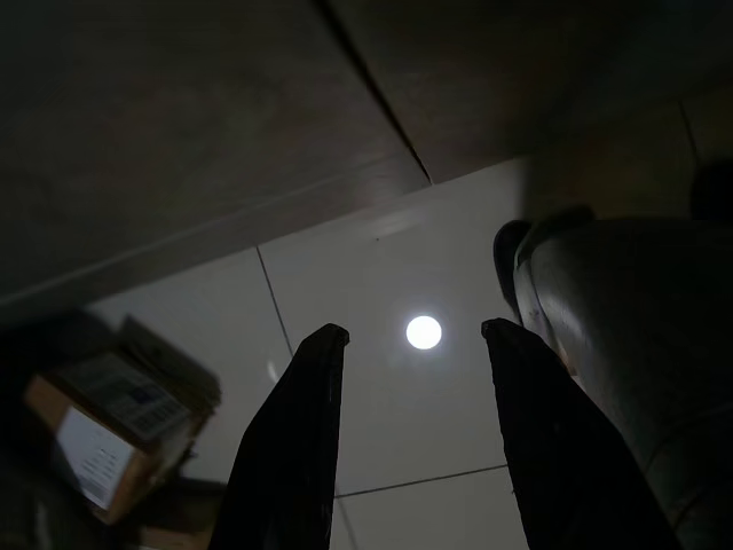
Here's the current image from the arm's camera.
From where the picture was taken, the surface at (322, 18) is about 11.7 cm away.
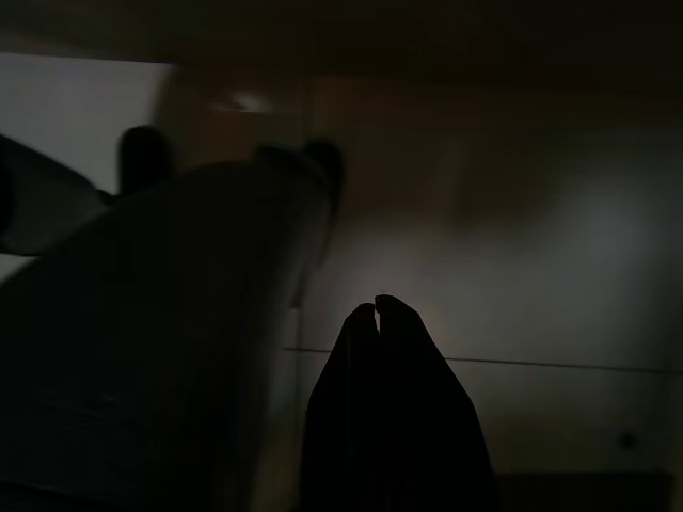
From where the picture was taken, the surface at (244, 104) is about 55.1 cm away.
